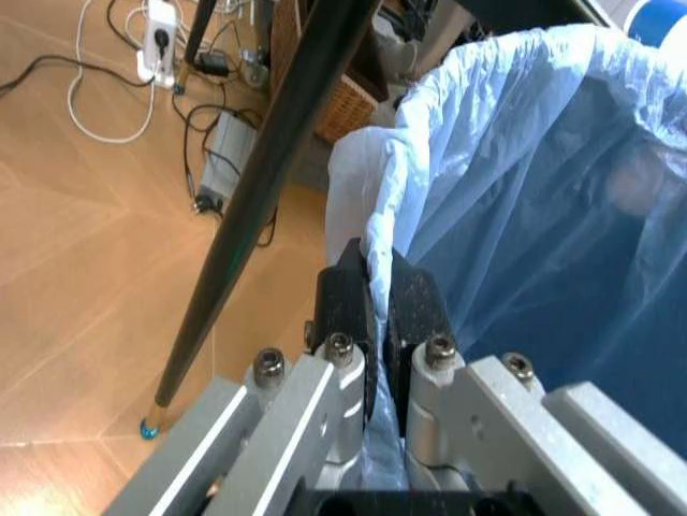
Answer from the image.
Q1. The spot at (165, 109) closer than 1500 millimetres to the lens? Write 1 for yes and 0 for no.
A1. 1

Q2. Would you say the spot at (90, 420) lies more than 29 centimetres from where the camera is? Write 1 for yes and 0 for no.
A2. 1

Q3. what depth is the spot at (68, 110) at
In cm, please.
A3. 84.7

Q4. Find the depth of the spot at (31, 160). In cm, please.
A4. 75.4

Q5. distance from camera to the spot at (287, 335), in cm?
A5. 90.9

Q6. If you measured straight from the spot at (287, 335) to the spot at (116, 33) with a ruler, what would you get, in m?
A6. 0.849

